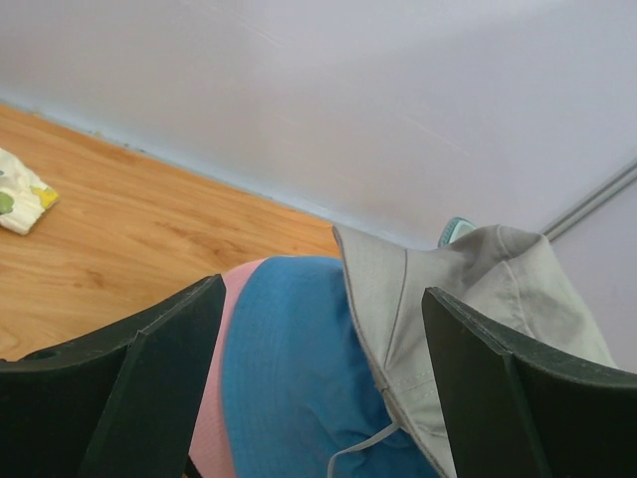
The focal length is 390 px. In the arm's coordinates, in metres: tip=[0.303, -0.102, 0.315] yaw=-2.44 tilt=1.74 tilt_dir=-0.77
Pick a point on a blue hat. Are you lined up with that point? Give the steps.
Blue hat: pixel (302, 398)
Where the gripper would land if lowered straight down: below the picture
Gap right in the picture ~ 0.044 m
Gap up in the picture ~ 0.014 m
Picture right, in the arm's axes = (cos(yaw), sin(yaw)) = (cos(-2.44), sin(-2.44)) = (-0.764, -0.645)
Picture up, in the arm's axes = (-sin(yaw), cos(yaw)) = (0.645, -0.764)
Move = gap right * picture right + gap up * picture up = 0.044 * (-0.764, -0.645) + 0.014 * (0.645, -0.764) = (-0.025, -0.039) m
Target = tip + move = (0.303, -0.102) + (-0.025, -0.039) = (0.278, -0.141) m
Distance to move = sqrt((-0.025)**2 + (-0.039)**2) = 0.046 m
Lined up (within 0.02 m)? 0.046 >= 0.02, so no
